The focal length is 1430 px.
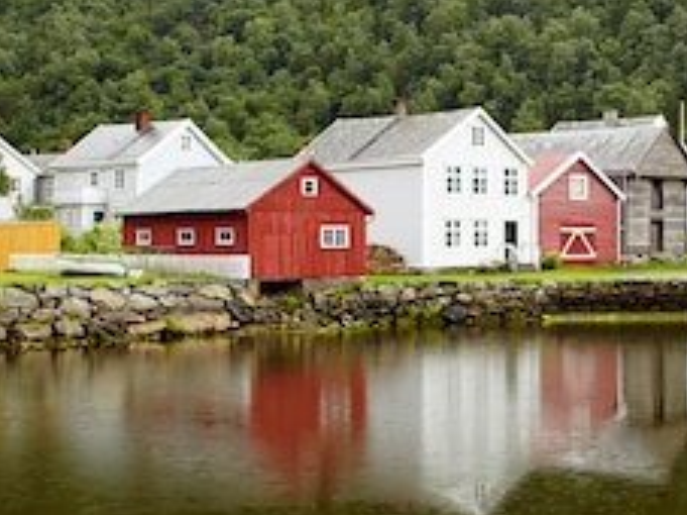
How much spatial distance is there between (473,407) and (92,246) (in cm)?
2873

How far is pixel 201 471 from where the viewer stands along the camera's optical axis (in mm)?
20641

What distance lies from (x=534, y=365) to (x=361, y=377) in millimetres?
4279

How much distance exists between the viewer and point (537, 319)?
4698 cm

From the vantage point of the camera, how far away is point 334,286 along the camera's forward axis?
49.2 metres

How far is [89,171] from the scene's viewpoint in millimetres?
71620

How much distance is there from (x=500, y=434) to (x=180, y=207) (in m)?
31.5

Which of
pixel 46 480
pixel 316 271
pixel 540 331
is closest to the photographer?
pixel 46 480

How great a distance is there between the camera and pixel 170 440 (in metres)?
23.6

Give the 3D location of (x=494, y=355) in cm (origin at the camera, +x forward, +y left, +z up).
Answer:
(3624, -384, -251)

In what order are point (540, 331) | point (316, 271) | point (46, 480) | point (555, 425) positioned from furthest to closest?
1. point (316, 271)
2. point (540, 331)
3. point (555, 425)
4. point (46, 480)

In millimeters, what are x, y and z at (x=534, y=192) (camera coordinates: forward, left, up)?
(59852, -8027, 2733)

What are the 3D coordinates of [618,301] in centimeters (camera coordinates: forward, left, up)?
(4843, -943, -153)

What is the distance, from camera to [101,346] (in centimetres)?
4142

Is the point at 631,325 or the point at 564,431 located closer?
the point at 564,431

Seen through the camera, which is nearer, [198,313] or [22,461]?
[22,461]

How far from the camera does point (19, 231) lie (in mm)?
49656

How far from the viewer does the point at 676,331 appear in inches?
1677

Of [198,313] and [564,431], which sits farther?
[198,313]

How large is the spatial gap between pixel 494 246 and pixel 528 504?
41.1m

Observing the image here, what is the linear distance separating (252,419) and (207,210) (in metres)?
26.5

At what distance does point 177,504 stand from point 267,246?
32.0 metres

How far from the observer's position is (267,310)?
153 feet
